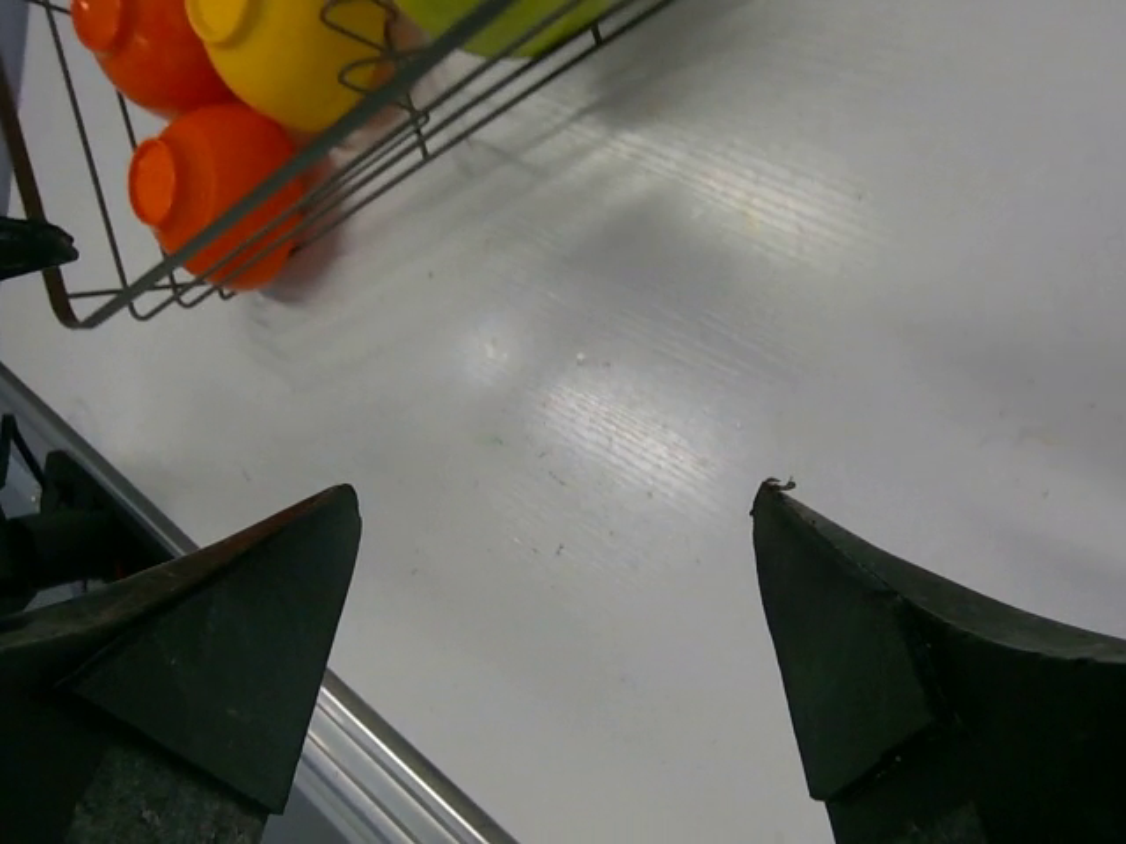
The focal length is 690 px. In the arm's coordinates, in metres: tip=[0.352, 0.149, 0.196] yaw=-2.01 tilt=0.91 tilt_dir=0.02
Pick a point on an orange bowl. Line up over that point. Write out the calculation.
Orange bowl: at (217, 150)
Going straight down, the gripper lands at: (774, 427)
Offset right in the picture ≈ -0.289 m
Offset up in the picture ≈ 0.146 m
Picture right, in the arm's axes = (cos(yaw), sin(yaw)) = (cos(-2.01), sin(-2.01)) = (-0.425, -0.905)
Picture up, in the arm's axes = (-sin(yaw), cos(yaw)) = (0.905, -0.425)
Move = offset right × picture right + offset up × picture up = -0.289 × (-0.425, -0.905) + 0.146 × (0.905, -0.425) = (0.255, 0.199) m
New position = tip + move = (0.352, 0.149) + (0.255, 0.199) = (0.607, 0.348) m
Length of the move = √(0.255² + 0.199²) = 0.323 m
Already lined up (within 0.02 m)? 0.323 ≥ 0.02, so no
